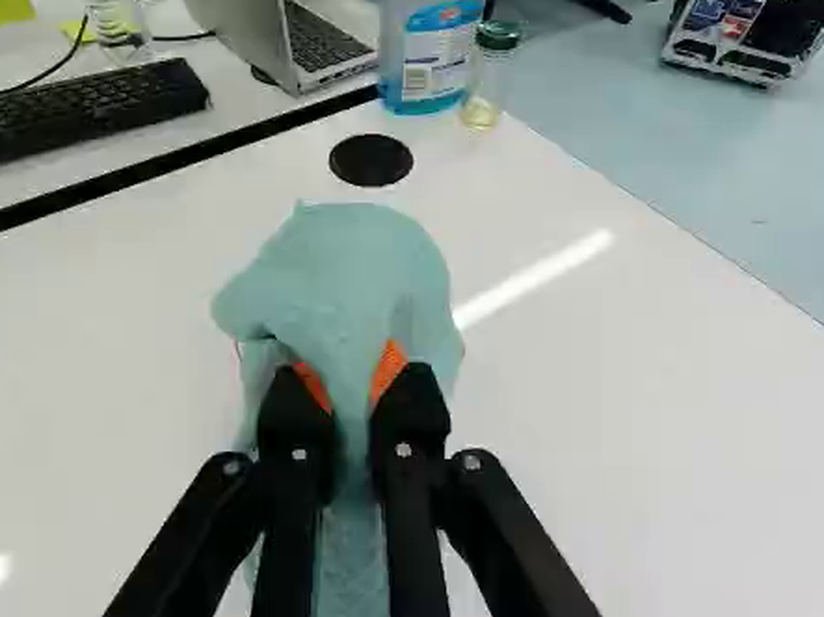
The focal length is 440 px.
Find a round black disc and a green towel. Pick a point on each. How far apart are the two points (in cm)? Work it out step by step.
Round black disc: pixel (369, 160), depth ≈ 47.9 cm
Green towel: pixel (348, 277), depth ≈ 14.4 cm
Difference across the image ≈ 12.5 cm
Depth difference = 47.9 − 14.4 = 33.5 cm
Total distance = √(difference across the image² + depth difference²) = √(12.5² + 33.5²) = 35.8 cm
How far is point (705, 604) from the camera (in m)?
0.24
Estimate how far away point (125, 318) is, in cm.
35.8
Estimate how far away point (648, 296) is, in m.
0.37
